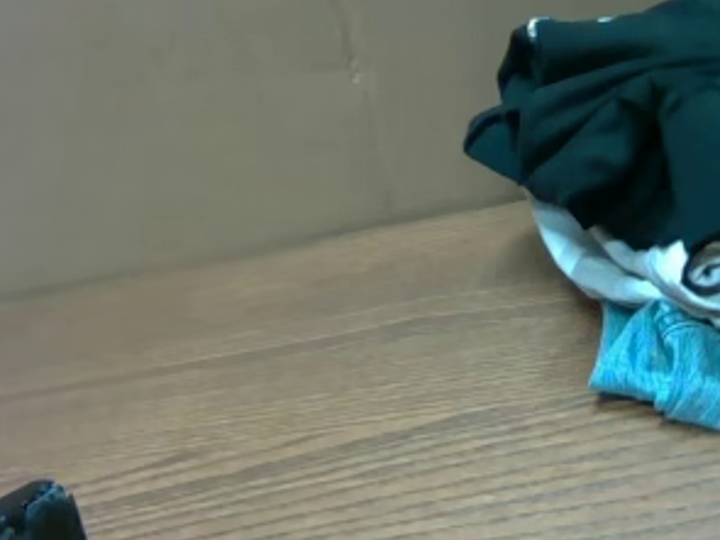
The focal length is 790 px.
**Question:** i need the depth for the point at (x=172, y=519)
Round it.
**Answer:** 41 centimetres

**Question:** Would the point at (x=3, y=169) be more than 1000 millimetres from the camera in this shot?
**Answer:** Nope

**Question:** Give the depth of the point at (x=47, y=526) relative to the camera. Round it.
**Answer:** 9 centimetres

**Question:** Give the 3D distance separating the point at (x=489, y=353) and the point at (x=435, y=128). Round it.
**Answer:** 22 centimetres

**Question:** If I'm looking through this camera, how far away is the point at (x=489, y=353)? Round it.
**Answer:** 45 centimetres

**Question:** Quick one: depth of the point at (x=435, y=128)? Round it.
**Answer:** 61 centimetres

